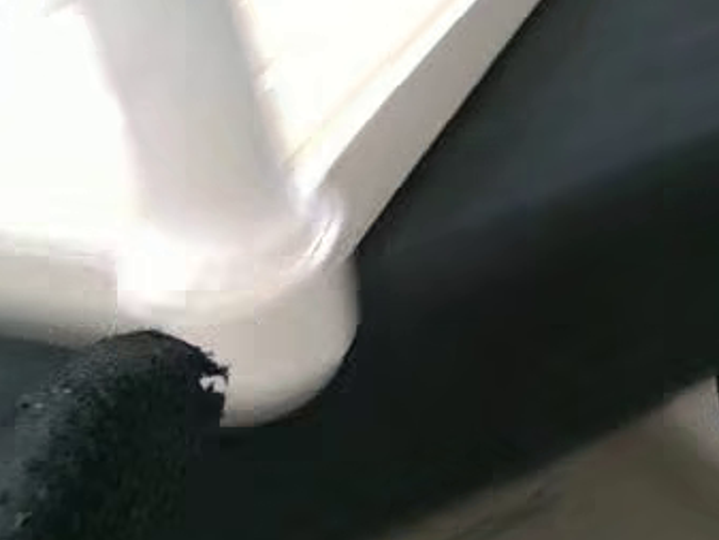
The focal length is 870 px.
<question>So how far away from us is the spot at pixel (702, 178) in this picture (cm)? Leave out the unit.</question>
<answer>26.3</answer>
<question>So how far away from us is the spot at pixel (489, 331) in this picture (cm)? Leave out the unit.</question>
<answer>25.4</answer>
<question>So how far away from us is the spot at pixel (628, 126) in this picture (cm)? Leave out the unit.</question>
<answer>27.5</answer>
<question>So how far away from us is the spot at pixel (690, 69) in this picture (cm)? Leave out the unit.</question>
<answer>29.7</answer>
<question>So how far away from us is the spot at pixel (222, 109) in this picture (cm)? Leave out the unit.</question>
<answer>19.0</answer>
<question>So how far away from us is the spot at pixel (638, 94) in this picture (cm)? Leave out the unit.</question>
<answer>29.0</answer>
